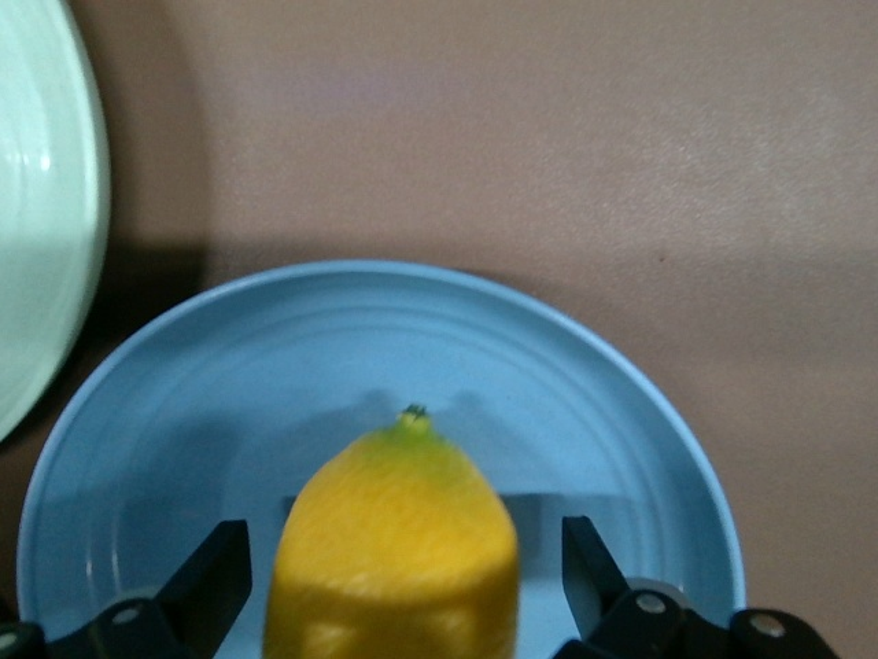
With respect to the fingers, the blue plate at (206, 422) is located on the left.
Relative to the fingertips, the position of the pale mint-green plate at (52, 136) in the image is higher.
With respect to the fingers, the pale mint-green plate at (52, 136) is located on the left.
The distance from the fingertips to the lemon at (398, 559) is 2.2 inches.
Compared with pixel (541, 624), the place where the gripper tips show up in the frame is higher.
